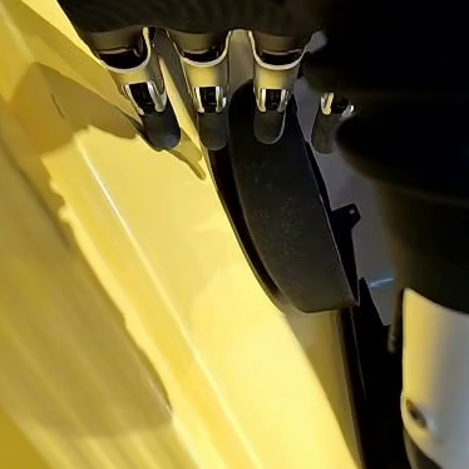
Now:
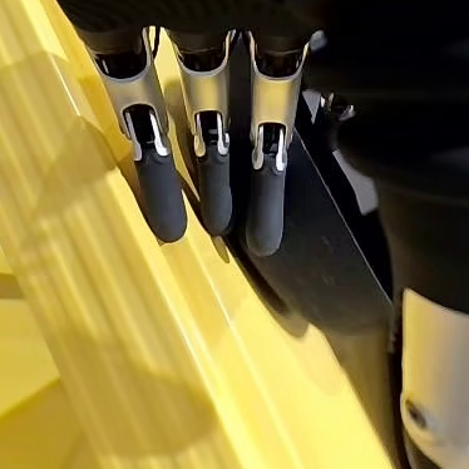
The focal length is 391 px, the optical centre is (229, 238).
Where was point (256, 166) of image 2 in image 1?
moved
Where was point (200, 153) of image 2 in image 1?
moved
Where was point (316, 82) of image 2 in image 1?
on the gripper
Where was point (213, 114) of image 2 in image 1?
moved
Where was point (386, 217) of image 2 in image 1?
on the gripper
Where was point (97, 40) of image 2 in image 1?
on the gripper
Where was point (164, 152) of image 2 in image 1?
moved
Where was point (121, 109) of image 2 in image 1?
moved
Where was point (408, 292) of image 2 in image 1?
on the gripper
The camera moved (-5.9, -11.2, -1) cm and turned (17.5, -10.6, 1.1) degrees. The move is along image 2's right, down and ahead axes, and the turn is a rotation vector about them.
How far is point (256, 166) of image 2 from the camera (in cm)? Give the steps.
Same point in image 1: it moved, so can't triangulate
Estimated depth ≈ 13.1 cm
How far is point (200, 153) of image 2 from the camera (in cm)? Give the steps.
Same point in image 1: it moved, so can't triangulate
Estimated depth ≈ 13.5 cm
